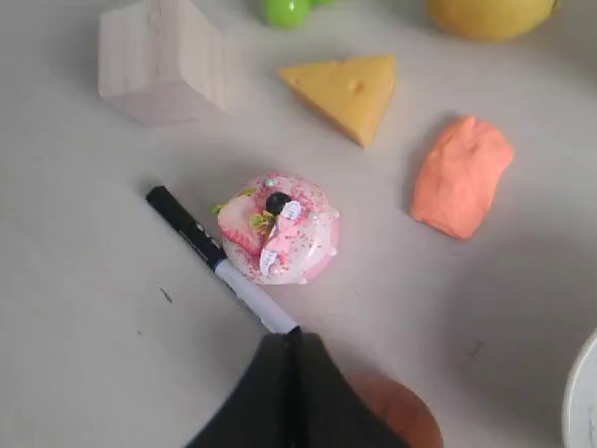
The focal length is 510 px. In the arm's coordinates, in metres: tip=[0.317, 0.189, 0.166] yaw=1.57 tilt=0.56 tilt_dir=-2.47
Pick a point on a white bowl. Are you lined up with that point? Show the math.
White bowl: at (592, 404)
Going straight down, the gripper lands at: (406, 309)
Gap right in the image ≈ 0.089 m
Gap up in the image ≈ -0.037 m
Image right, in the arm's axes = (cos(yaw), sin(yaw)) = (cos(1.57), sin(1.57)) = (0.001, 1.000)
Image up, in the arm's axes = (-sin(yaw), cos(yaw)) = (-1.000, 0.001)
Move = gap right × image right + gap up × image up = 0.089 × (0.001, 1.000) + (-0.037) × (-1.000, 0.001) = (0.037, 0.089) m
Goal = tip + move = (0.317, 0.189) + (0.037, 0.089) = (0.354, 0.278) m
Distance to move = √(0.037² + 0.089²) = 0.096 m
Lined up (within 0.02 m)? 0.096 ≥ 0.02, so no
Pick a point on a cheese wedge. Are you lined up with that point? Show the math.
Cheese wedge: at (349, 90)
Going straight down, the gripper lands at: (406, 309)
Gap right in the image ≈ -0.031 m
Gap up in the image ≈ 0.131 m
Image right, in the arm's axes = (cos(yaw), sin(yaw)) = (cos(1.57), sin(1.57)) = (0.001, 1.000)
Image up, in the arm's axes = (-sin(yaw), cos(yaw)) = (-1.000, 0.001)
Move = gap right × image right + gap up × image up = -0.031 × (0.001, 1.000) + 0.131 × (-1.000, 0.001) = (-0.131, -0.031) m
Goal = tip + move = (0.317, 0.189) + (-0.131, -0.031) = (0.186, 0.158) m
Distance to move = √((-0.131)² + (-0.031)²) = 0.135 m
Lined up (within 0.02 m)? 0.135 ≥ 0.02, so no
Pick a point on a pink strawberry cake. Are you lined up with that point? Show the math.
Pink strawberry cake: at (280, 224)
Going straight down, the gripper lands at: (406, 309)
Gap right in the image ≈ -0.062 m
Gap up in the image ≈ 0.048 m
Image right, in the arm's axes = (cos(yaw), sin(yaw)) = (cos(1.57), sin(1.57)) = (0.001, 1.000)
Image up, in the arm's axes = (-sin(yaw), cos(yaw)) = (-1.000, 0.001)
Move = gap right × image right + gap up × image up = -0.062 × (0.001, 1.000) + 0.048 × (-1.000, 0.001) = (-0.048, -0.062) m
Goal = tip + move = (0.317, 0.189) + (-0.048, -0.062) = (0.269, 0.127) m
Distance to move = √((-0.048)² + (-0.062)²) = 0.078 m
Lined up (within 0.02 m)? 0.078 ≥ 0.02, so no
